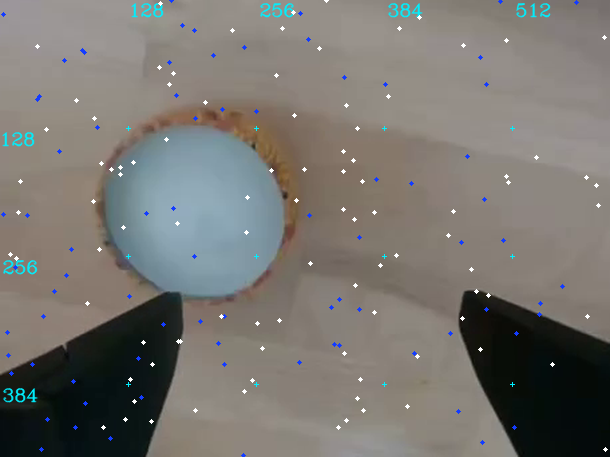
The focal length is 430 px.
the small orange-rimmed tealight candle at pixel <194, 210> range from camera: 0.130 meters
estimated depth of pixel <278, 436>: 0.200 meters
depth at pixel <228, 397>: 0.192 meters
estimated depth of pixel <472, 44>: 0.151 meters
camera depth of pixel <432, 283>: 0.178 meters
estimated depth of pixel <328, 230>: 0.170 meters
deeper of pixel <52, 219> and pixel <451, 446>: pixel <451, 446>
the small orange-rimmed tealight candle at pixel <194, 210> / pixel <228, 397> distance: 0.103 meters
